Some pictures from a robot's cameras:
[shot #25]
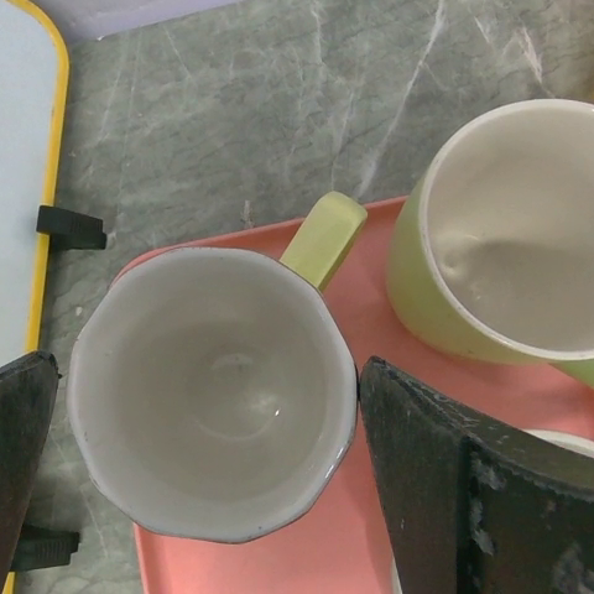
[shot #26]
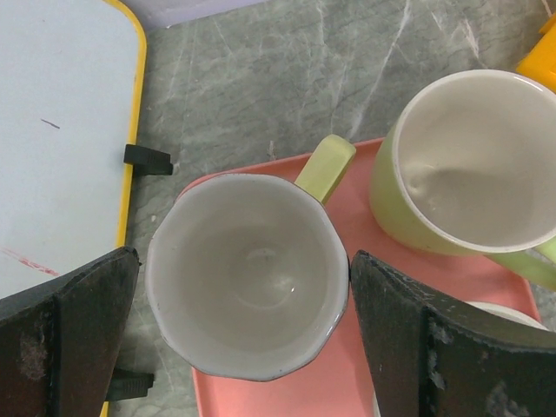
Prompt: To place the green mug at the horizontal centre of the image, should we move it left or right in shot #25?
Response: Left

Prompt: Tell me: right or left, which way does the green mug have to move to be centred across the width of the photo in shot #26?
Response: Left

